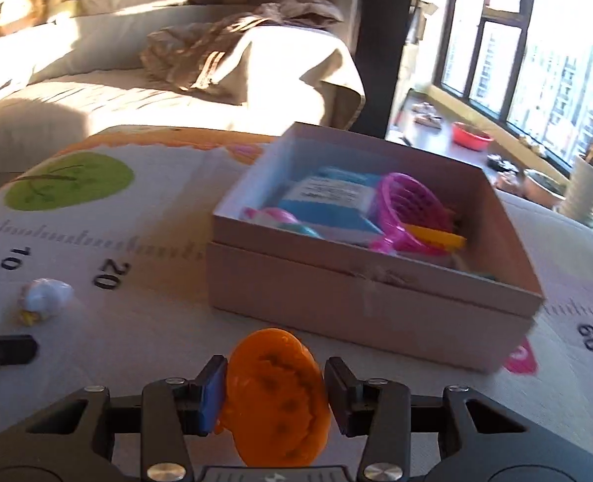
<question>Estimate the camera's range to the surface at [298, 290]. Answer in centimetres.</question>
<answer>Roughly 20.4 cm.</answer>
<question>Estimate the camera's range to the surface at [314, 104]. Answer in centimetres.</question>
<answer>Roughly 92.7 cm.</answer>
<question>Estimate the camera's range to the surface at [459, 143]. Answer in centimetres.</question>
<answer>Roughly 254.4 cm.</answer>
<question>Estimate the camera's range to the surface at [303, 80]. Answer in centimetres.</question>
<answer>Roughly 88.5 cm.</answer>
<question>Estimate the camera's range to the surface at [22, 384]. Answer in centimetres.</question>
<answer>Roughly 15.5 cm.</answer>
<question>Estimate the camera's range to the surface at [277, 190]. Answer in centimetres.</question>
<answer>Roughly 32.3 cm.</answer>
